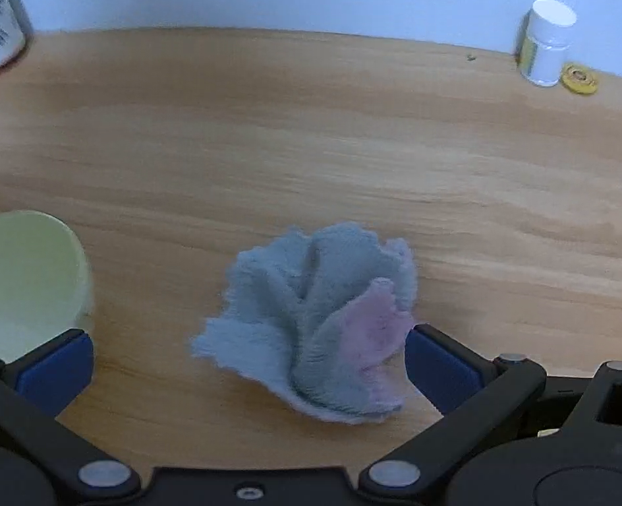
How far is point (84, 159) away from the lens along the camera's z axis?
0.38 metres

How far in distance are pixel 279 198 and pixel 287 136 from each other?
63 mm

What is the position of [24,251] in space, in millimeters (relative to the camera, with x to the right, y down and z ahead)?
(-167, 1, 259)

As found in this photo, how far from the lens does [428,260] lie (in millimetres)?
315

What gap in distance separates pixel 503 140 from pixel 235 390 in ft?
0.91

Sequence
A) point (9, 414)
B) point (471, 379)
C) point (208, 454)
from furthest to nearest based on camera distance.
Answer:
point (208, 454) → point (471, 379) → point (9, 414)

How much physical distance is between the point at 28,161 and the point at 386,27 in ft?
1.18

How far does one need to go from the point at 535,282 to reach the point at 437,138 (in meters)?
0.14

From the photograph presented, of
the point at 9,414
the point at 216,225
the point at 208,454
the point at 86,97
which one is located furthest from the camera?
the point at 86,97

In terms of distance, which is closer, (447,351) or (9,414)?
(9,414)

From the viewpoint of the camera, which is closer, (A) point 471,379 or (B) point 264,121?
(A) point 471,379

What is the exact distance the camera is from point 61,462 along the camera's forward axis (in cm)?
5.8

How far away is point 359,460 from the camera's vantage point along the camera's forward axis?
0.25 meters

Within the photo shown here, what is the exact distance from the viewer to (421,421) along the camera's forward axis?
0.840 ft

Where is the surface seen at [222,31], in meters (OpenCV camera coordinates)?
(-0.088, -0.229, 0.477)

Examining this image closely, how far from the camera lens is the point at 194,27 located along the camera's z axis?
48.6 cm

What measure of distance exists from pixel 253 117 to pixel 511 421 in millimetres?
355

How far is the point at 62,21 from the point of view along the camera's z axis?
490 mm

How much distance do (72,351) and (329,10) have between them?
437 millimetres

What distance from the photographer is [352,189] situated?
0.35 metres

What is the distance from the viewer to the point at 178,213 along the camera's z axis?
0.34 m

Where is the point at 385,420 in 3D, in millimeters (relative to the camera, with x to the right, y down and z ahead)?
(42, 90, 258)

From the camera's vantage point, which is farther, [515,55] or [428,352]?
[515,55]
